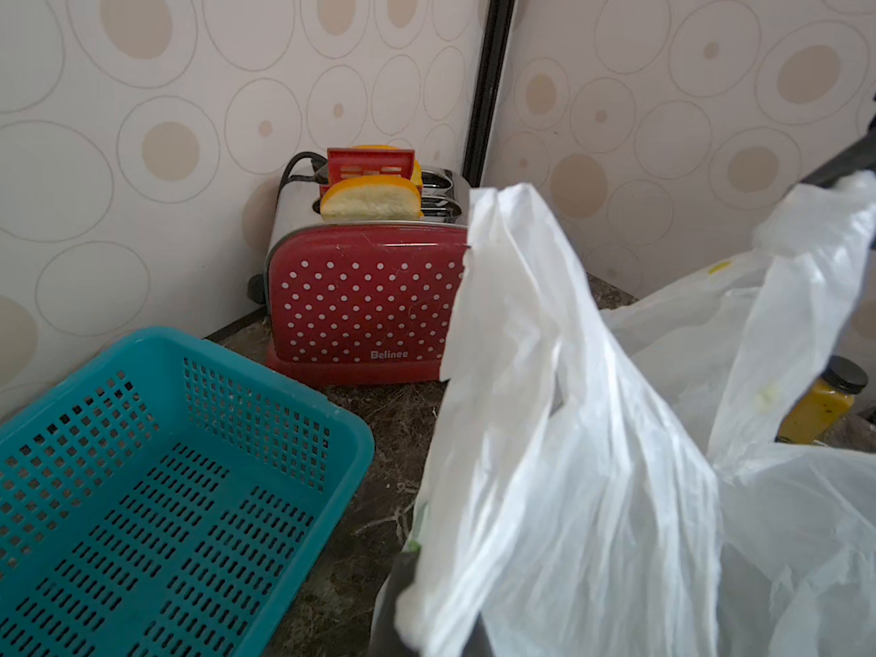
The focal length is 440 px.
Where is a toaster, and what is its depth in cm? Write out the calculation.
Location: (355, 285)
Opposite edges: (331, 384), (387, 148)
Size in the image = √((387 - 331)² + (384 - 148)²) = 243 px
Real size ≈ 25.0 cm
Distance = focal length × real size / size in the image = 440 × 25.0 / 243 = 45.3 cm
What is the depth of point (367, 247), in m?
0.418
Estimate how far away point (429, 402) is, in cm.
52.9
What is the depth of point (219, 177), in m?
0.514
